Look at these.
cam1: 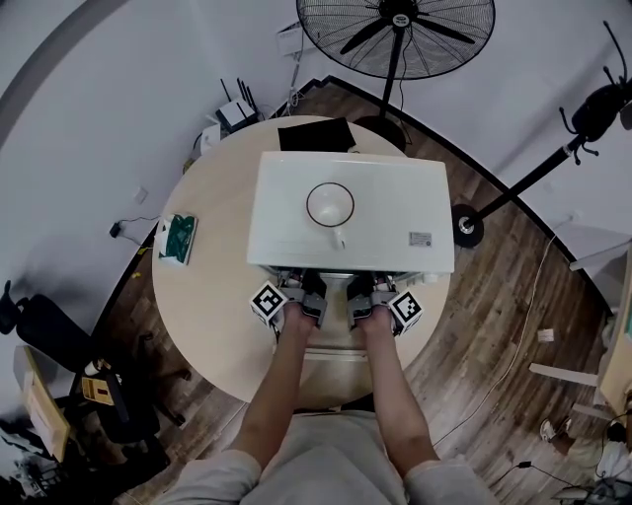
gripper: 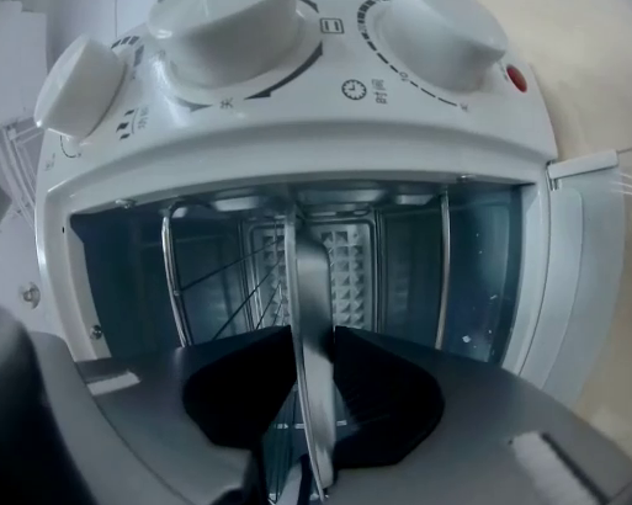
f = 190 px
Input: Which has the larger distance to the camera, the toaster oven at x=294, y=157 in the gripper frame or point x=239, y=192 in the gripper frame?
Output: Comparing point x=239, y=192 in the gripper frame and the toaster oven at x=294, y=157 in the gripper frame, the more distant object is point x=239, y=192 in the gripper frame.
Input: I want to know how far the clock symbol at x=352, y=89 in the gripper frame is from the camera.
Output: Relative to the camera, the clock symbol at x=352, y=89 in the gripper frame sits at a depth of 0.03m.
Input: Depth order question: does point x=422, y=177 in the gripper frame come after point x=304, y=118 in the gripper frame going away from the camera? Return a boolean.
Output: true
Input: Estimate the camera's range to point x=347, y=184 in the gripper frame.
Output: The camera sees point x=347, y=184 in the gripper frame at a depth of 0.07m.
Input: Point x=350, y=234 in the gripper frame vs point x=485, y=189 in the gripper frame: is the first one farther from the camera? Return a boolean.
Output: true
